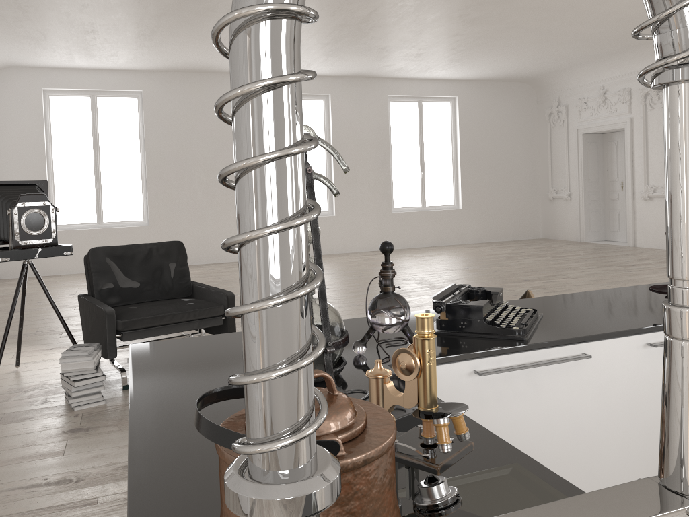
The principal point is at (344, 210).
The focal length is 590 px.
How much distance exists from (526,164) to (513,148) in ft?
1.79

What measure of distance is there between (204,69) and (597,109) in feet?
27.0

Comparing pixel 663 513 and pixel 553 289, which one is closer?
pixel 663 513

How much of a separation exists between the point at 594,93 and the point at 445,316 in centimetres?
1243

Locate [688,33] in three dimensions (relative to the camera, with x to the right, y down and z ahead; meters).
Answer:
(0.12, -0.06, 0.21)

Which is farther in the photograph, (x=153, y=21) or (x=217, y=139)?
(x=217, y=139)

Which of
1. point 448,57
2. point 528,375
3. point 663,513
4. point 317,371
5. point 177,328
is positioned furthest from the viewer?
point 448,57

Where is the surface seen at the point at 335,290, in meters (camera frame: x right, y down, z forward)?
(-0.12, 1.08, 8.09)

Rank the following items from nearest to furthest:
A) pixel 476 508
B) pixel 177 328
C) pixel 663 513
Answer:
pixel 663 513 → pixel 476 508 → pixel 177 328

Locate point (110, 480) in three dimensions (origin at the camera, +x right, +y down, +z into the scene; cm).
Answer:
(-112, 129, 284)

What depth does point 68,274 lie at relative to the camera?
11092 millimetres

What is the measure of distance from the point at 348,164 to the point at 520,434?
1140cm

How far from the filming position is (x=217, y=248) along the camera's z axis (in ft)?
39.5

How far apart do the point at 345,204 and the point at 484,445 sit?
1192 centimetres

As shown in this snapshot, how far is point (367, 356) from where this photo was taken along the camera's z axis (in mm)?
1621

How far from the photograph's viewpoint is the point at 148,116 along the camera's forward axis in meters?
11.5

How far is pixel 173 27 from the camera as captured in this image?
8.67m

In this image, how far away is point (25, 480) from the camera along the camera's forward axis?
2876 millimetres

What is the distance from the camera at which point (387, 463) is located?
1.73ft

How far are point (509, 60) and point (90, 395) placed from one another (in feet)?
33.8

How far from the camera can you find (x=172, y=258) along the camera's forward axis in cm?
514

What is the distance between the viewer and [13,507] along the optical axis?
2.63m

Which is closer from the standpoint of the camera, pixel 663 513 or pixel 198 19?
pixel 663 513
